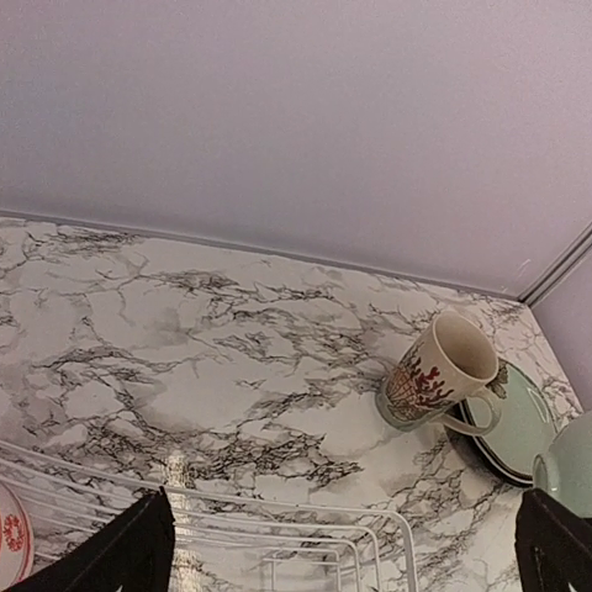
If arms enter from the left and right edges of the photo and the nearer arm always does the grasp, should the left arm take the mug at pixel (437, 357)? no
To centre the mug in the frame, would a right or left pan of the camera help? right
